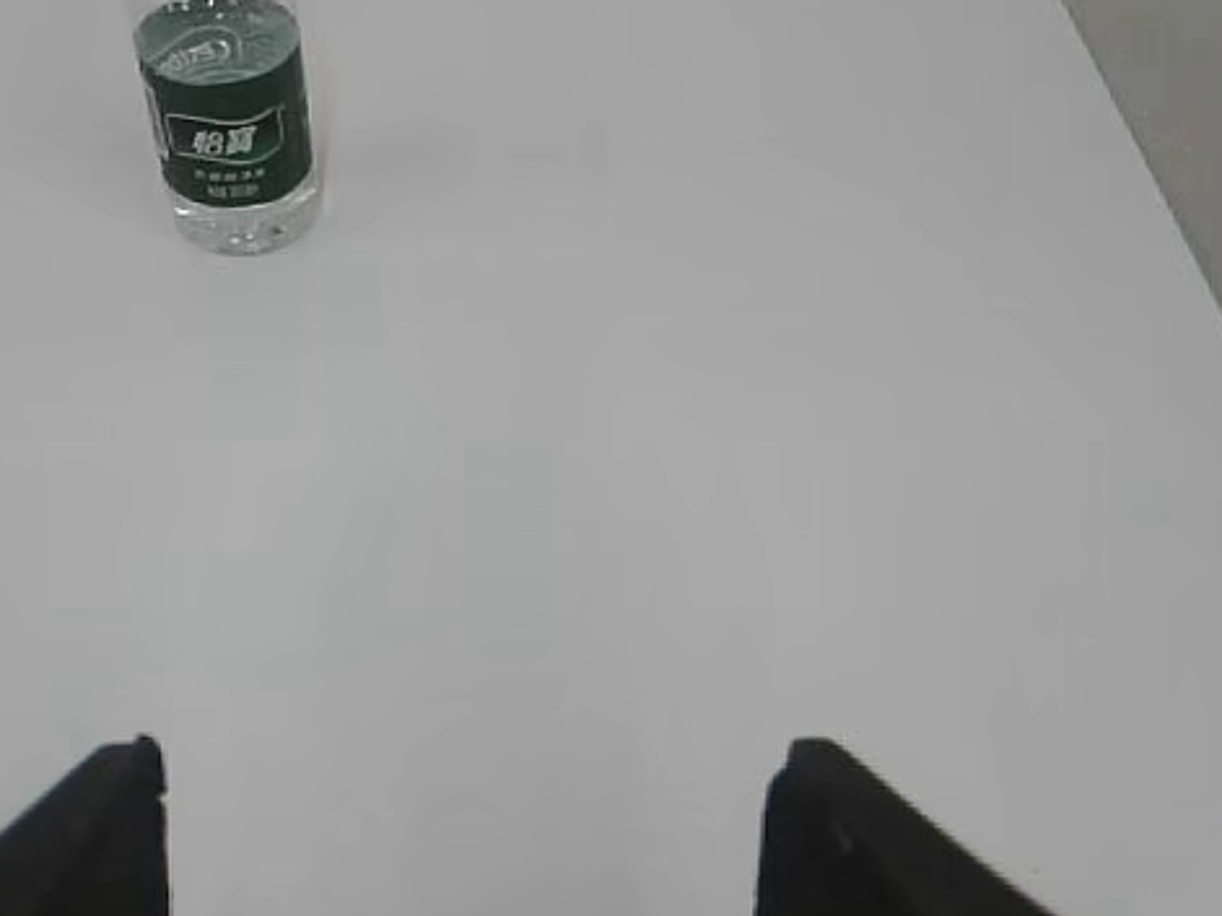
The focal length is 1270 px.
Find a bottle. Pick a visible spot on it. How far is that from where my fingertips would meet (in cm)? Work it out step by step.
Where the fingertips would meet: pixel (459, 785), depth ≈ 12.1 cm
Bottle: pixel (214, 9), depth ≈ 44.2 cm
Ahead = object depth - fingertip depth = 44.2 - 12.1 = 32.1 cm
Right of the fingertips ≈ -8.8 cm
Down from the fingertips ≈ -20.1 cm
Straight-line distance = √(ahead² + right² + down²) = √(32.1² + (-8.8)² + (-20.1)²) = 38.9 cm
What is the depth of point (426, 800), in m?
0.369
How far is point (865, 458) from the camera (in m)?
0.453
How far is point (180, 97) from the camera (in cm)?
46.0
